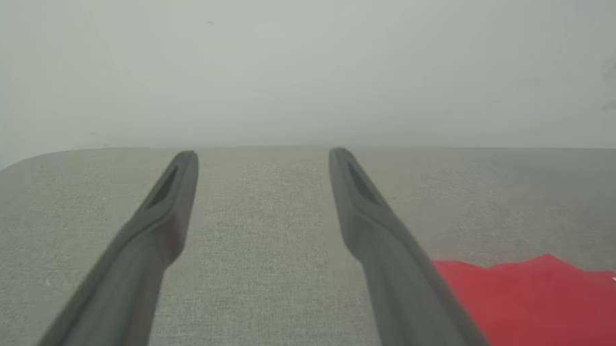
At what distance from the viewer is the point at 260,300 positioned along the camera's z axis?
0.901 ft

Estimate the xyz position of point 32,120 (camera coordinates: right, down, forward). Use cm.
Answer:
(-58.7, -10.9, 63.9)

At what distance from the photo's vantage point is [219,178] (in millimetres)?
420

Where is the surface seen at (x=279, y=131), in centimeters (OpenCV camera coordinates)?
(-6.1, -9.0, 69.6)

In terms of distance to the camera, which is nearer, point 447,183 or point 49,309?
point 49,309

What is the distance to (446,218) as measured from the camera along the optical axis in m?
0.376

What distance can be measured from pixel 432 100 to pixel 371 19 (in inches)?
8.56

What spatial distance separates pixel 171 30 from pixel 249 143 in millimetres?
272

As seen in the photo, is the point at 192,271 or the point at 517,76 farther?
the point at 517,76

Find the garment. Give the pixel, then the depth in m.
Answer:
(551,322), 0.232 m

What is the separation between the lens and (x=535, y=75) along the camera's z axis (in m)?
0.692

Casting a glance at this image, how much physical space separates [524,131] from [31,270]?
889 mm

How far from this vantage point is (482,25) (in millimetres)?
625

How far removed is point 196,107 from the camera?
2.144 feet

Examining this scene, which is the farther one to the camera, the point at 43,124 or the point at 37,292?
the point at 43,124

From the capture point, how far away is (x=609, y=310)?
23.6 centimetres

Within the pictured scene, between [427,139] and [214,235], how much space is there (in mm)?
560

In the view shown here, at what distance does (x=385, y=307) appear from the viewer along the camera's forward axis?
0.071 metres
